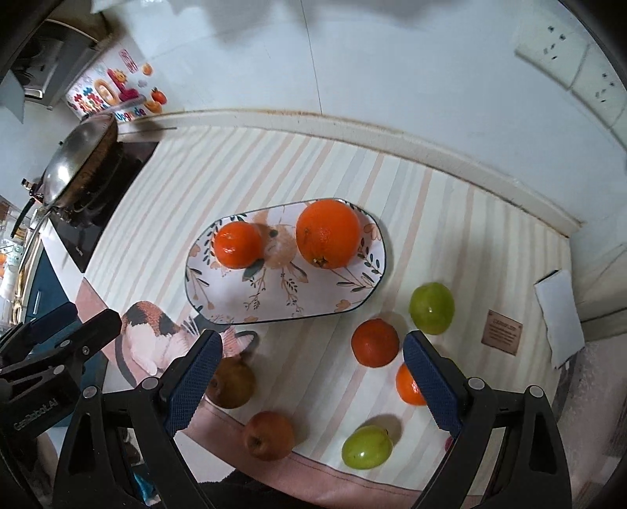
If the gripper fingers can only open to 18 cm, is the large orange located at (x=328, y=233) narrow enough to fit between them? Answer yes or no.
yes
Horizontal direction for moving the floral oval plate located at (x=282, y=302) to the small brown tag? (left/right)
right
Could you check if the large orange located at (x=328, y=233) is to the left or right of the small brown tag in this image?
left
In the image, is the small brown tag down or up with respect to the large orange located at (x=328, y=233)?
down
